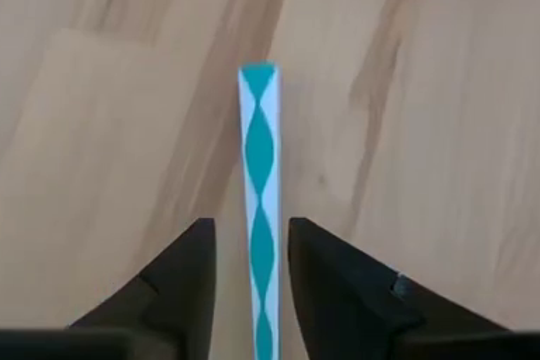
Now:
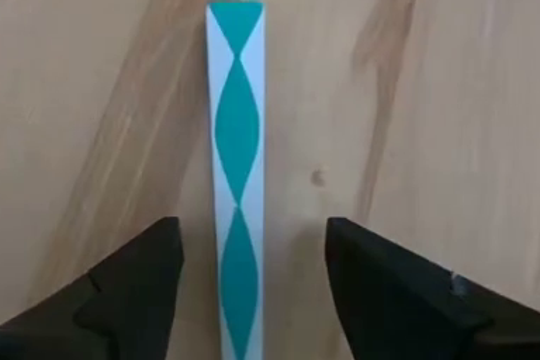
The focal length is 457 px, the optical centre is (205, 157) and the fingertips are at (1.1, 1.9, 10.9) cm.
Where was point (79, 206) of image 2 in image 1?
[161, 209]
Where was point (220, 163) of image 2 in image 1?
[248, 175]
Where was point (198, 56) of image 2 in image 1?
[235, 102]
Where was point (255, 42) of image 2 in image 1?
[272, 91]
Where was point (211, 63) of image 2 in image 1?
[242, 107]
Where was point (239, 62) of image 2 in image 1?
[259, 106]
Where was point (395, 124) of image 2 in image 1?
[379, 142]
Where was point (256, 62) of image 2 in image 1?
[272, 105]
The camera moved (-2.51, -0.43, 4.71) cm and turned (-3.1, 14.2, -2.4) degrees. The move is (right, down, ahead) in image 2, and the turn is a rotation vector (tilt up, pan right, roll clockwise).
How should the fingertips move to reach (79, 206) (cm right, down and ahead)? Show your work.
In image 1: (161, 209)
Lens distortion: small
Without the rotation = (161, 209) rotated by (3.1, -14.2, 2.4) degrees = (40, 182)
Parallax in x = 40 - 79 = -39 px
Pixels from centre = 40 - 205 = -165 px
Depth = (focal length * move right - pixels from centre * move ahead) / parallax = (457 * (-2.51) - (-165) * 4.71) / (-39) = (-1147.07 - (-777.15)) / (-39) = -369.92 / (-39) = 9.5 cm
Right of the camera = (x - centre x) * depth / focal length = (79 - 205) * 9.5 / 457 = -2.6 cm
Down from the camera = (y - centre y) * depth / focal length = (206 - 157) * 9.5 / 457 = 1.0 cm
From the fingertips = (right, down, depth) - fingertips = (-2.6, 1.0, 9.5) - (1.1, 1.9, 10.9) = (-3.7, -0.9, -1.4) cm
Would closing now pinch that exact spot? maybe
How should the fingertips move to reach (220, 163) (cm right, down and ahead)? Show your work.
In image 1: (248, 175)
Lens distortion: small
Without the rotation = (248, 175) rotated by (3.1, -14.2, 2.4) degrees = (134, 150)
Parallax in x = 134 - 220 = -86 px
Pixels from centre = 134 - 205 = -71 px
Depth = (focal length * move right - pixels from centre * move ahead) / parallax = (457 * (-2.51) - (-71) * 4.71) / (-86) = (-1147.07 - (-334.41)) / (-86) = -812.66 / (-86) = 9.4 cm
Right of the camera = (x - centre x) * depth / focal length = (220 - 205) * 9.4 / 457 = 0.3 cm
Down from the camera = (y - centre y) * depth / focal length = (163 - 157) * 9.4 / 457 = 0.1 cm
From the fingertips = (right, down, depth) - fingertips = (0.3, 0.1, 9.4) - (1.1, 1.9, 10.9) = (-0.8, -1.8, -1.5) cm
Would closing now pinch that exact spot? no
